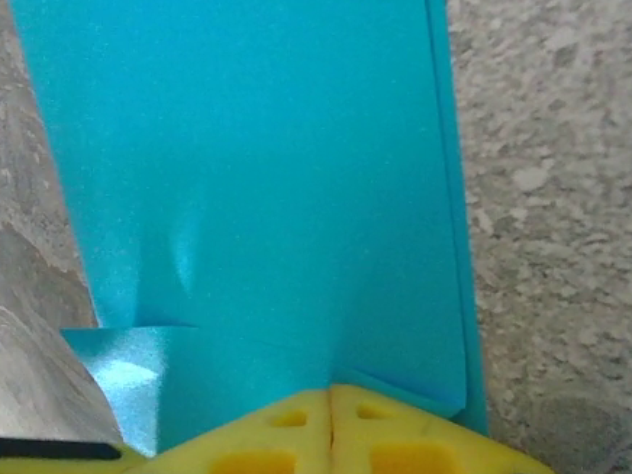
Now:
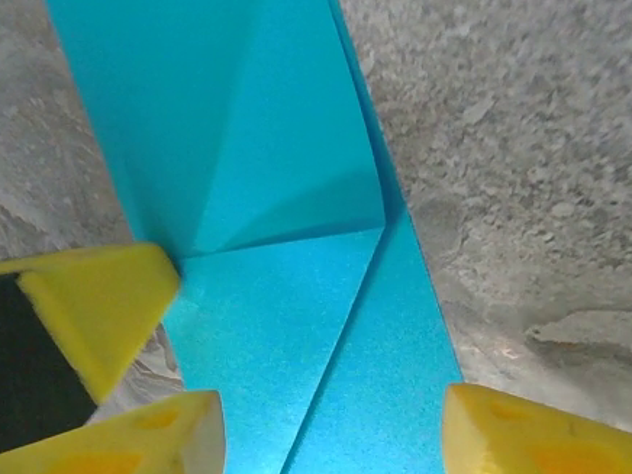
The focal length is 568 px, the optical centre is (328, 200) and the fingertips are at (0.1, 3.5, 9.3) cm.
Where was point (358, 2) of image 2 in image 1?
[550, 76]
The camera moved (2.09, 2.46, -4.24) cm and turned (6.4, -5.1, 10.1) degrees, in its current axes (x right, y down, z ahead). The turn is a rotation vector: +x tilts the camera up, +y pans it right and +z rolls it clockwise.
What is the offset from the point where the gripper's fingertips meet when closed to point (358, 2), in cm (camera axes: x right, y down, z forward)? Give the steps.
Same point in image 1: (550, 76)
Lens distortion: small
Without the rotation = (550, 76) rotated by (-6.4, 5.1, -10.1) degrees = (584, 96)
Shift in x = 584 - 358 = 226 px
Pixels from centre = 584 - 328 = 256 px
Depth = (focal length × move right - pixels from centre × move ahead) / shift = (568 × 2.09 - 256 × (-4.24)) / 226 = (1187.12 - (-1085.44)) / 226 = 2272.56 / 226 = 10.1 cm
Right of the camera = (x - centre x) × depth / focal length = (358 - 328) × 10.1 / 568 = 0.5 cm
Down from the camera = (y - centre y) × depth / focal length = (2 - 200) × 10.1 / 568 = -3.5 cm
From the fingertips = (right, down, depth) - fingertips = (0.5, -3.5, 10.1) - (0.1, 3.5, 9.3) = (0.4, -7.0, 0.8) cm
Would closing now pinch that exact spot? no
